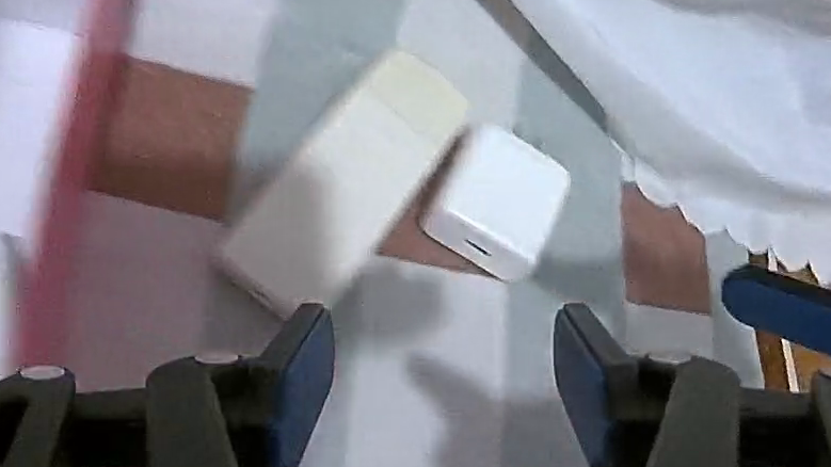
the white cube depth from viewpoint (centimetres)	34.3
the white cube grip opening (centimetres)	5.3
